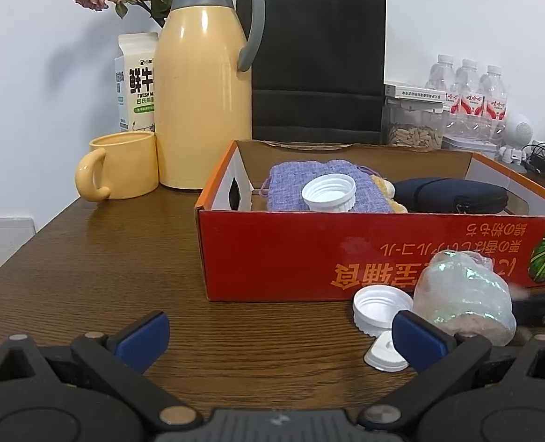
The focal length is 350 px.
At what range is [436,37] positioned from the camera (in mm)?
597

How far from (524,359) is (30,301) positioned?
30.9cm

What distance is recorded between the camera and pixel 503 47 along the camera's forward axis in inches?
23.26

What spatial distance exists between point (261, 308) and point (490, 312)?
0.147 m

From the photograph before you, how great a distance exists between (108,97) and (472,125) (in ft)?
2.491

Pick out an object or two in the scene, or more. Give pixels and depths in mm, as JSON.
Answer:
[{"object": "purple knit cloth", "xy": [286, 188], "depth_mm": 314}, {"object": "dark case", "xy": [452, 196], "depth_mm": 265}, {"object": "yellow flask", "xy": [202, 93], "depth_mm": 412}, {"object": "wooden table", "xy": [260, 336], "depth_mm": 210}, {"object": "iridescent plastic bag", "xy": [466, 299], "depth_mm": 160}, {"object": "red cardboard box", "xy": [284, 261], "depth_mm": 224}]

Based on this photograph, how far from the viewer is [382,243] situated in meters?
0.217

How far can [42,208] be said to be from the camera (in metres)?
0.747

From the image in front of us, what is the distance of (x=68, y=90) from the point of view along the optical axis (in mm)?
639

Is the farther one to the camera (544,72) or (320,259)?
(544,72)

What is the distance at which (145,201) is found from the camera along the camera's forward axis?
1.399 ft

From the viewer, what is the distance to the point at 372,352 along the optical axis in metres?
0.183

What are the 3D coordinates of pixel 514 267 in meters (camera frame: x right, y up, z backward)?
(0.194, -0.037, -0.230)

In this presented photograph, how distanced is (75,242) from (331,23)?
1.623ft

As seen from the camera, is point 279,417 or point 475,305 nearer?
point 279,417

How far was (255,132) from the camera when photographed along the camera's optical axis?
57.5 centimetres

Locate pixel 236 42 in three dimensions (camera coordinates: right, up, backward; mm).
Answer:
(-47, 229, -407)

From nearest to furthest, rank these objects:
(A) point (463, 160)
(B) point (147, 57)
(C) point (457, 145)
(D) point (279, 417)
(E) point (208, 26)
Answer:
1. (D) point (279, 417)
2. (E) point (208, 26)
3. (A) point (463, 160)
4. (B) point (147, 57)
5. (C) point (457, 145)
